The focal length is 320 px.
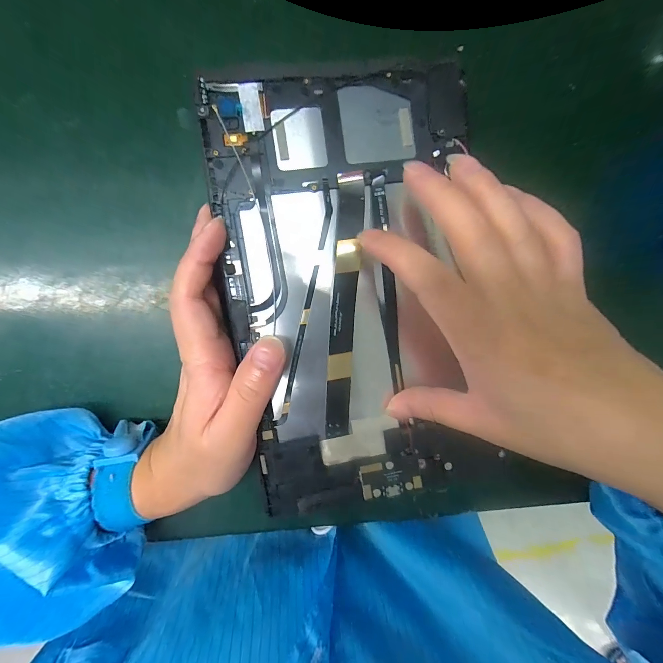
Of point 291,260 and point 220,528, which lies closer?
point 291,260

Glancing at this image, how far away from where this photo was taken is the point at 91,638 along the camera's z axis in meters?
0.19

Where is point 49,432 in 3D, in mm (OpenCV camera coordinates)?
(-162, 58, 186)

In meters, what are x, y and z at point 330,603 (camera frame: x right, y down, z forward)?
(0.000, 0.165, 0.197)

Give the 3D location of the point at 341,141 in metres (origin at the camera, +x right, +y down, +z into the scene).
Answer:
(0.006, -0.107, 0.182)

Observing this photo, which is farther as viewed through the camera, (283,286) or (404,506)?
(404,506)

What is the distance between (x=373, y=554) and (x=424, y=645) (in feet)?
0.19

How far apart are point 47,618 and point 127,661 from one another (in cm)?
5.5

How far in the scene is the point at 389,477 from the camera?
19.5 centimetres

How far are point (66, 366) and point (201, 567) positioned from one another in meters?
0.17

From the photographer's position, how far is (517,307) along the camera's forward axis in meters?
0.15

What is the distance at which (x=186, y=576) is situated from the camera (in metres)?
0.23

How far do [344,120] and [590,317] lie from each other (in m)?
0.16

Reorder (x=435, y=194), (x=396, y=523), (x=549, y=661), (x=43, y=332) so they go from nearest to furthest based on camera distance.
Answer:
1. (x=435, y=194)
2. (x=549, y=661)
3. (x=43, y=332)
4. (x=396, y=523)

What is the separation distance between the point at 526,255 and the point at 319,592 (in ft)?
0.72

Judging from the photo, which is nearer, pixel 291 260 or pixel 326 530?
pixel 291 260

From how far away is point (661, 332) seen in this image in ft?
1.50

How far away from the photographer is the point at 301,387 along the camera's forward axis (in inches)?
7.44

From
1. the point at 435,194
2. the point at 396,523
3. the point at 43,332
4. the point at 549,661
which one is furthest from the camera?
the point at 396,523

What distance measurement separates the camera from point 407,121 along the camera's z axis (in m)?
0.19

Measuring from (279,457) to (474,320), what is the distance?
4.99 inches

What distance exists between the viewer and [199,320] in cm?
16.1

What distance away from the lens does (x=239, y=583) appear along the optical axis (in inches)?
8.46
